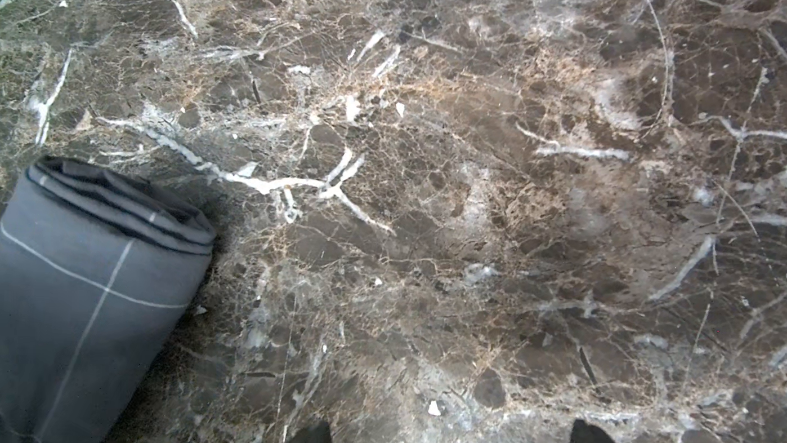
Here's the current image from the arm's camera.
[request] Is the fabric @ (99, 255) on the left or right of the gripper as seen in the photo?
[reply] left
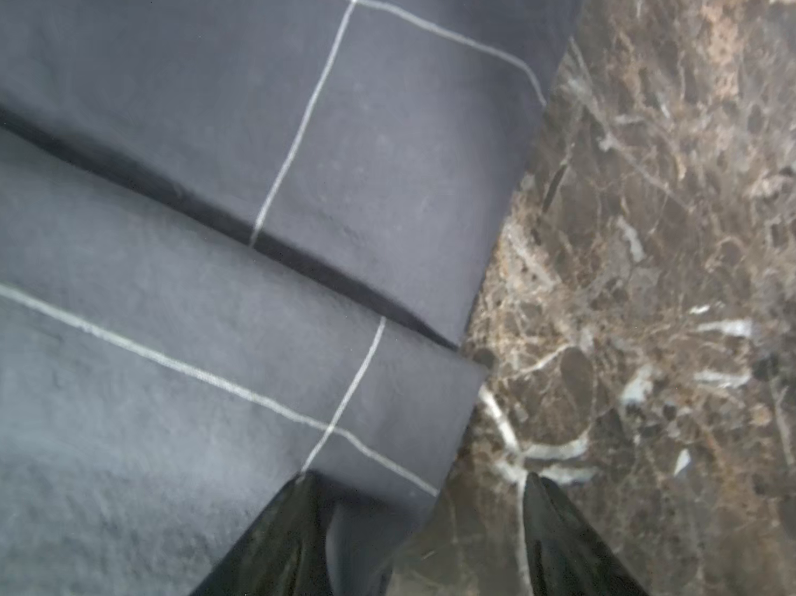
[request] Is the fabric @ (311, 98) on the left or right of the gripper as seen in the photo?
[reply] left
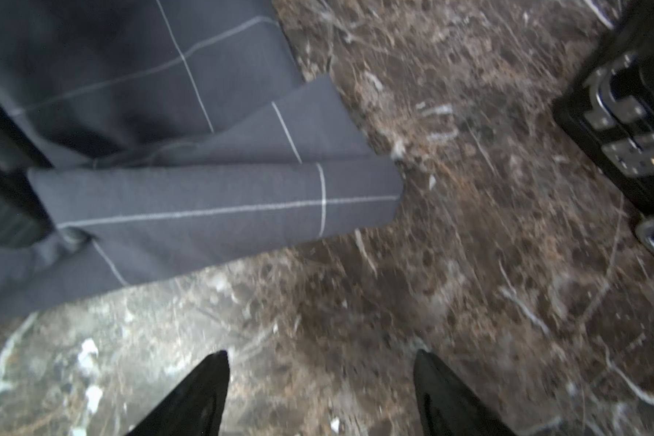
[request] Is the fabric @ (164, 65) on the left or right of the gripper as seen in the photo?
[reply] left
